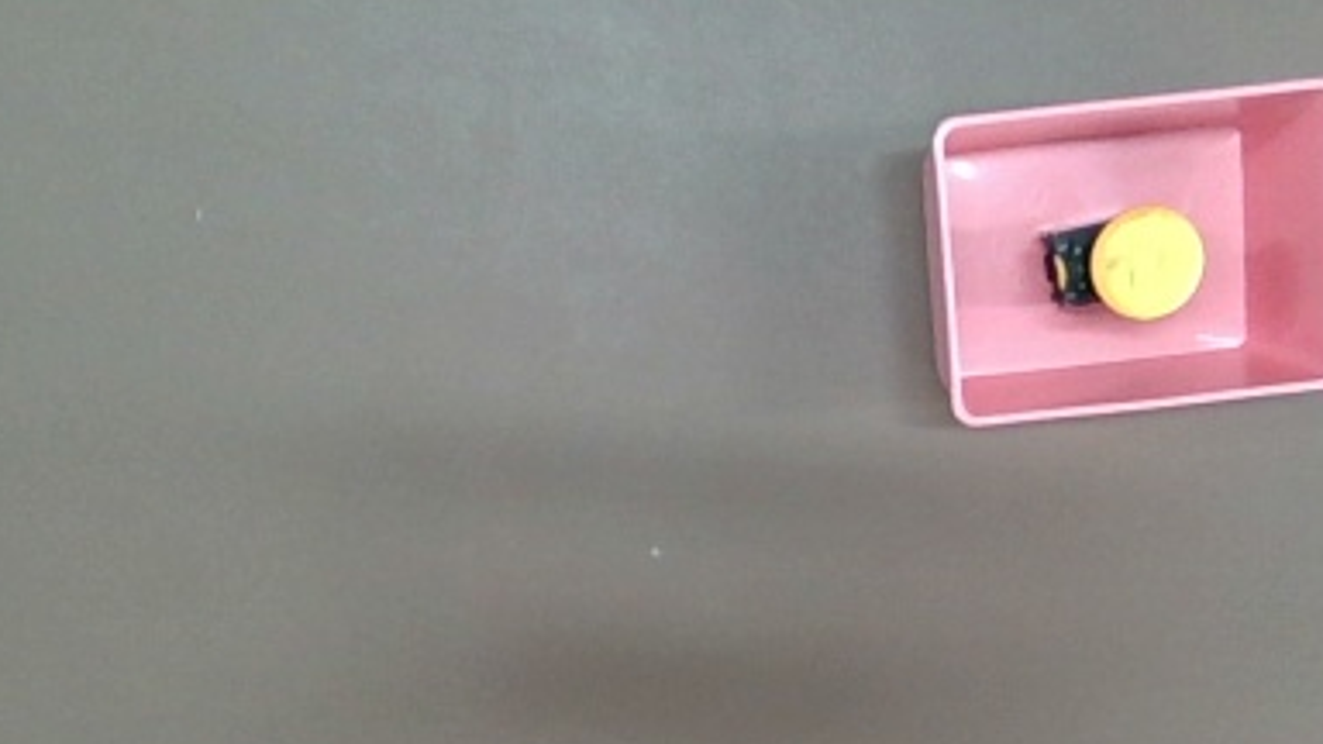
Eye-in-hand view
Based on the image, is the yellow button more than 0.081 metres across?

no

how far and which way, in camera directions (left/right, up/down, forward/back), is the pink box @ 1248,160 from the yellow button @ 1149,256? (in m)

right 0.062 metres / up 0.052 metres / forward 0.066 metres

